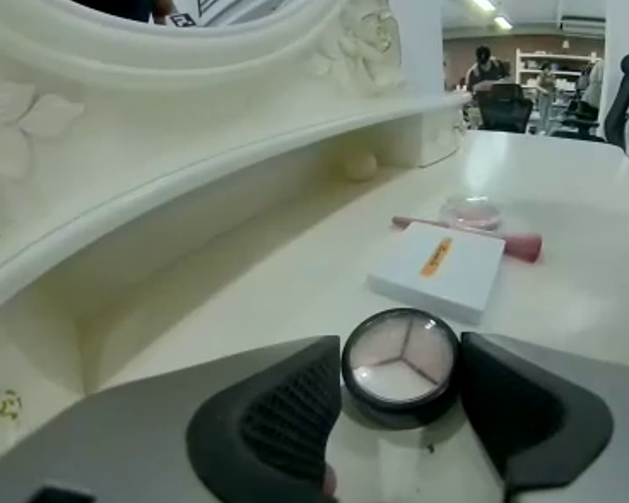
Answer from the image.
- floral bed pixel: no floral bed in this image
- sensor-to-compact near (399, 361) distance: 9.1 centimetres
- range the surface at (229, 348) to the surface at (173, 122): 18.7 centimetres
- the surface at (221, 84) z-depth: 21.1 centimetres
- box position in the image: (441, 272)
